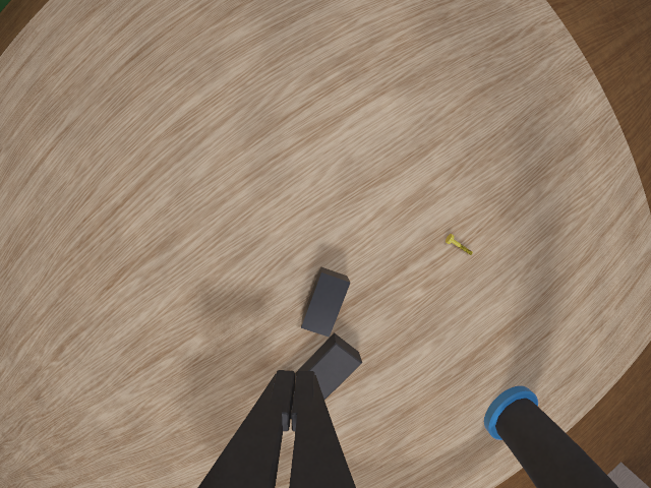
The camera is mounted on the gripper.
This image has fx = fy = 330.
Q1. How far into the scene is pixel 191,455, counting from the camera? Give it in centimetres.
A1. That's 38.5 cm.

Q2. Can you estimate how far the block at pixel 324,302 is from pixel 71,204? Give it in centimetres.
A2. Approximately 35.4 cm.

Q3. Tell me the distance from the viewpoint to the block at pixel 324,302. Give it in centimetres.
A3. About 33.1 cm from the camera.

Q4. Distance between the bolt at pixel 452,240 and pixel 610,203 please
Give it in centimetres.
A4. About 30.6 cm.

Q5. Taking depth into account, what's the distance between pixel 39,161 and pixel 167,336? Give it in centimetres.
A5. The distance is about 31.8 cm.

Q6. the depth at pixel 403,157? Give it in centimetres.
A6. Roughly 35.0 cm.

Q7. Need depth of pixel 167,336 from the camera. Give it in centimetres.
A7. About 36.3 cm from the camera.

